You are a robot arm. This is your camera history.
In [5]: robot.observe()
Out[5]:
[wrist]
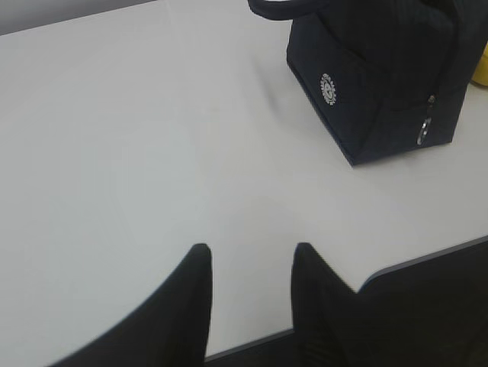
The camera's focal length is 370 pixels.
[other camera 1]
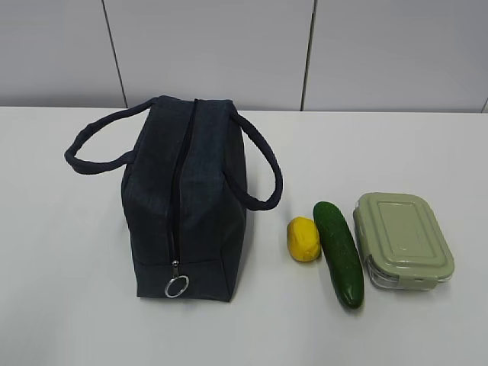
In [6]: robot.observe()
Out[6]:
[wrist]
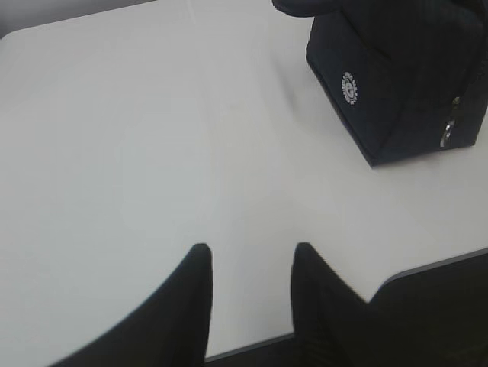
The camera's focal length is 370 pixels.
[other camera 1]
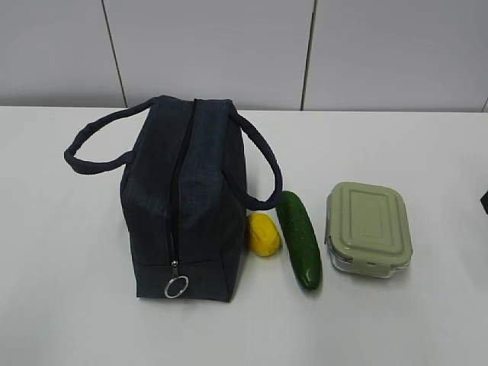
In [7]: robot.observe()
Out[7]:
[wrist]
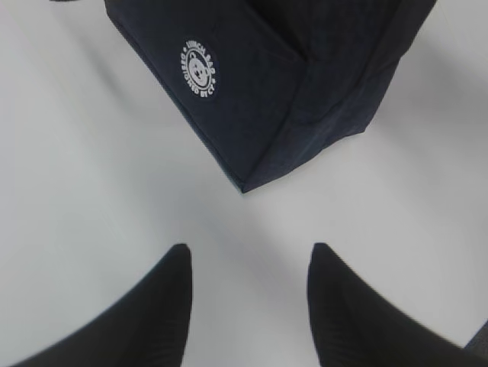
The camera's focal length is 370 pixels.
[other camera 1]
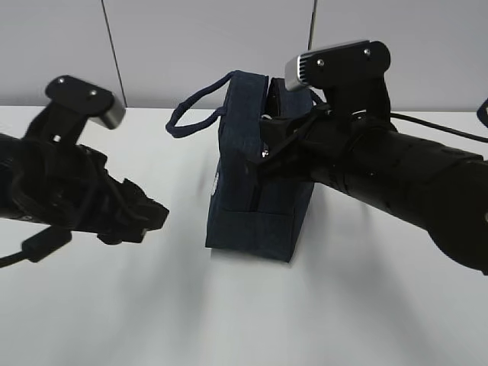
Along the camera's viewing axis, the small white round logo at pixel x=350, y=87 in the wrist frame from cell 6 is 0.42 m out.
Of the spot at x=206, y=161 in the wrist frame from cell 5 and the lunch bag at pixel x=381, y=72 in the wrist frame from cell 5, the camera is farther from the spot at x=206, y=161 in the wrist frame from cell 5.
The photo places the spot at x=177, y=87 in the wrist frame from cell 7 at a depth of 0.29 m.
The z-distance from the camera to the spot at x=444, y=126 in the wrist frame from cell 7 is 0.34 m.
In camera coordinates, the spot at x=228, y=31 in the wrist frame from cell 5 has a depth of 0.60 m.
